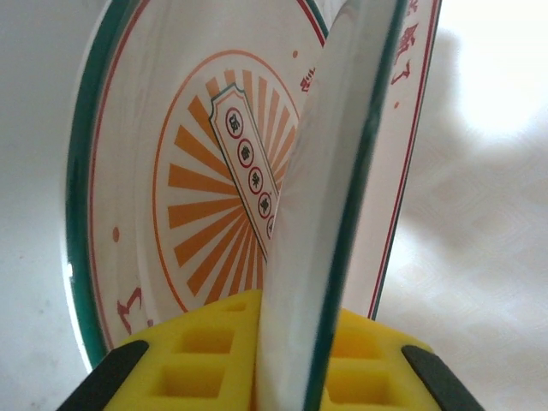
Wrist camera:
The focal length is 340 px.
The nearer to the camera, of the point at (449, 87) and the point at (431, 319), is the point at (449, 87).
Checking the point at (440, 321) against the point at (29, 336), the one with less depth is the point at (29, 336).
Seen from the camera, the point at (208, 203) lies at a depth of 126mm.
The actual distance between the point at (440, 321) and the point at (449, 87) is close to 251mm.
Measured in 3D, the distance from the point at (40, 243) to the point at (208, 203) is 57mm.
